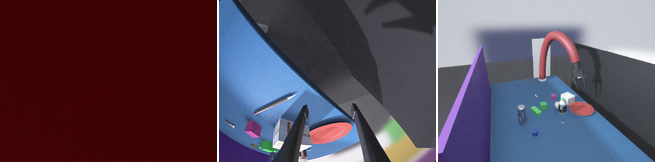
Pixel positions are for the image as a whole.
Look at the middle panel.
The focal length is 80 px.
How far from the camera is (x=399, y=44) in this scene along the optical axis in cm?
14.7

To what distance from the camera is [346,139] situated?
1.313ft

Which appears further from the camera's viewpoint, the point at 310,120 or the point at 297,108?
the point at 310,120

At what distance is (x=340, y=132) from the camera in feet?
0.966

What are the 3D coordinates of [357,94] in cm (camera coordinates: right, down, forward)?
(52.3, 24.2, 140.1)

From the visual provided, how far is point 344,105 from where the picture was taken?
4.746 ft

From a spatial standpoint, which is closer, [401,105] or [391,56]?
[391,56]

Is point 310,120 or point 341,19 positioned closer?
point 310,120

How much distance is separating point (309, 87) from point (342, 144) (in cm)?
51.4

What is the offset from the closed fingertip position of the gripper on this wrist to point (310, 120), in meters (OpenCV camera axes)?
(-0.050, 0.073, 0.105)

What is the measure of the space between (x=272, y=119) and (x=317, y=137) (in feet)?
0.622

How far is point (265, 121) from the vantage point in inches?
6.86

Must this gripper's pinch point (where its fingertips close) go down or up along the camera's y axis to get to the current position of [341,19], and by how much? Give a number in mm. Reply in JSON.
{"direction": "up", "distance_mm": 327}

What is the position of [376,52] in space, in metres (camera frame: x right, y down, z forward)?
(0.197, -0.114, 0.286)

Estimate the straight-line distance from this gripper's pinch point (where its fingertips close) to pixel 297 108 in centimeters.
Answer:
10.5

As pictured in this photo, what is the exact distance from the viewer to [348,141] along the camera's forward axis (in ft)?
1.450

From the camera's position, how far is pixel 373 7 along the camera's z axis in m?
0.133

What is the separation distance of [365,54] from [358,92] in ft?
3.658

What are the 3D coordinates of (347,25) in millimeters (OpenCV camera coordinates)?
(92, -257, 321)

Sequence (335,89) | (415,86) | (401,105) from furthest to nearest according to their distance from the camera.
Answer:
(335,89) > (401,105) > (415,86)

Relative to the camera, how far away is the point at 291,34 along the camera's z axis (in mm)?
703

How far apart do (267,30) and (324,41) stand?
2.097ft

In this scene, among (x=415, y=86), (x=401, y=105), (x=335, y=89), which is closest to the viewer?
(x=415, y=86)

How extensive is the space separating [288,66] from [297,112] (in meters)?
0.117

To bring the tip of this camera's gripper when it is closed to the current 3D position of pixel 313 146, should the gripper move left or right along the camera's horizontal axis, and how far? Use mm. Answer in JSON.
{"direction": "left", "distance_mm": 80}

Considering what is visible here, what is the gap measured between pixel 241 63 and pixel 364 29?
1.196 feet

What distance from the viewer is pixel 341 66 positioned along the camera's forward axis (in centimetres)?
104.1
